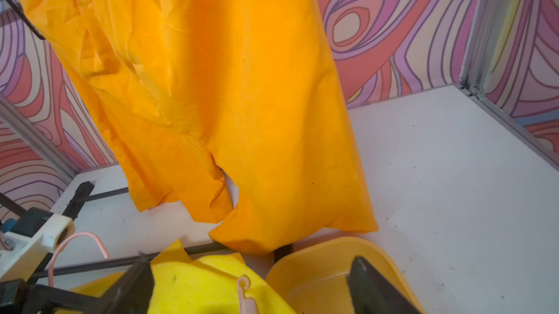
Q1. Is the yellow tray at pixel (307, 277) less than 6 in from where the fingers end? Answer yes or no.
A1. no

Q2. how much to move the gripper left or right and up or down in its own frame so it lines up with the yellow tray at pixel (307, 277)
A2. 3.0 in to the right; 9.1 in down

